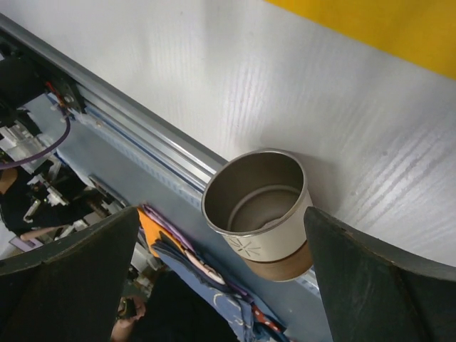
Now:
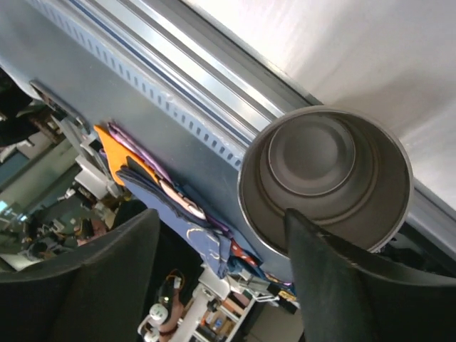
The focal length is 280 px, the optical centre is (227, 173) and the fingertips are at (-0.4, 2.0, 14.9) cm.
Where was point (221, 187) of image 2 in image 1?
[231, 253]
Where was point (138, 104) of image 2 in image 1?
[162, 190]
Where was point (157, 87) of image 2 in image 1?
[171, 179]
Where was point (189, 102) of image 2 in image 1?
[192, 188]
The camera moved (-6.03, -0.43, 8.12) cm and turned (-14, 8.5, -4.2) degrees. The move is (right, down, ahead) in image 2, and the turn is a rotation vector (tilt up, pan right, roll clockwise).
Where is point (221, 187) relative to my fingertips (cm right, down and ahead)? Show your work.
In image 1: (231, 253)
Lens distortion: small
Corrected for the turn = (231, 253) rotated by (14, -8.5, 4.2) degrees = (186, 181)
Disparity in x = 186 - 221 = -35 px
Pixels from centre = 186 - 227 = -41 px
Depth = (focal length * move right - pixels from centre * move ahead) / disparity = (280 * (-6.03) - (-41) * 8.12) / (-35) = (-1688.4 - (-332.92)) / (-35) = -1355.48 / (-35) = 38.7 cm
Right of the camera = (x - centre x) * depth / focal length = (221 - 227) * 38.7 / 280 = -0.8 cm
Down from the camera = (y - centre y) * depth / focal length = (187 - 173) * 38.7 / 280 = 1.9 cm
Offset = (right, down, depth) - fingertips = (-0.8, 1.9, 38.7) - (-0.4, 2.0, 14.9) = (-0.4, -0.1, 23.8) cm
Between the fingers? no
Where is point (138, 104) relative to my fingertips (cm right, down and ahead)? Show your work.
In image 1: (162, 190)
Lens distortion: small
Corrected for the turn = (162, 190) rotated by (14, -8.5, 4.2) degrees = (116, 113)
Disparity in x = 116 - 138 = -22 px
Pixels from centre = 116 - 227 = -111 px
Depth = (focal length * move right - pixels from centre * move ahead) / disparity = (280 * (-6.03) - (-111) * 8.12) / (-22) = (-1688.4 - (-901.32)) / (-22) = -787.08 / (-22) = 35.8 cm
Right of the camera = (x - centre x) * depth / focal length = (138 - 227) * 35.8 / 280 = -11.4 cm
Down from the camera = (y - centre y) * depth / focal length = (104 - 173) * 35.8 / 280 = -8.8 cm
Offset = (right, down, depth) - fingertips = (-11.4, -8.8, 35.8) - (-0.4, 2.0, 14.9) = (-11.0, -10.8, 20.9) cm
Between the fingers? no
